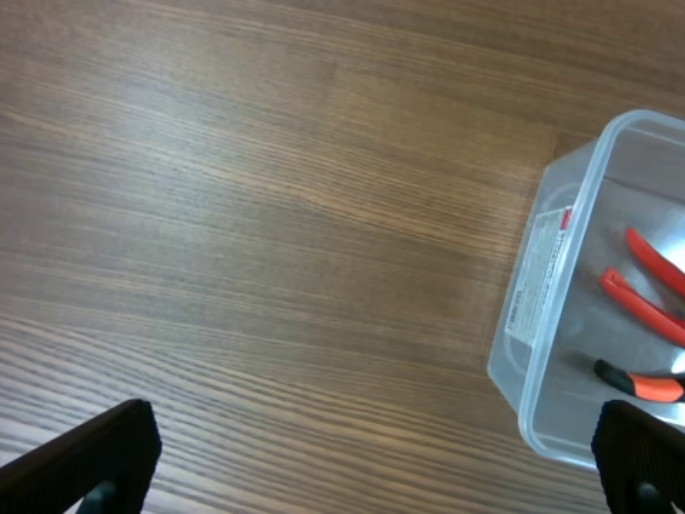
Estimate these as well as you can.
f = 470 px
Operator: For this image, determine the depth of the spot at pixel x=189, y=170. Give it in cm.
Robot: The spot at pixel x=189, y=170 has a depth from the camera of 32.4 cm.
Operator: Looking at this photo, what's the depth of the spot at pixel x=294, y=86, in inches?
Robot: The camera sees the spot at pixel x=294, y=86 at a depth of 12.6 in.
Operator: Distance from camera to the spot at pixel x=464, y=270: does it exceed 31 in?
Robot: Nope
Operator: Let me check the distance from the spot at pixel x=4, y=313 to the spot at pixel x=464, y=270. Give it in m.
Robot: Measured in 3D, the distance from the spot at pixel x=4, y=313 to the spot at pixel x=464, y=270 is 0.315 m.
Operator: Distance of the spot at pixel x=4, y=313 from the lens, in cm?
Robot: In camera coordinates, the spot at pixel x=4, y=313 has a depth of 32.9 cm.
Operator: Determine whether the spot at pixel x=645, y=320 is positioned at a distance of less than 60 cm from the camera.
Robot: Yep
